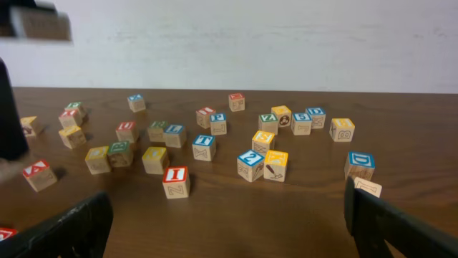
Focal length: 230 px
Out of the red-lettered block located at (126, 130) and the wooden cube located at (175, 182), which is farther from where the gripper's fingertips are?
red-lettered block

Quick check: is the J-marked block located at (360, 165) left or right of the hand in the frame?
right

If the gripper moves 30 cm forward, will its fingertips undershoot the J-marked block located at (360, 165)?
No

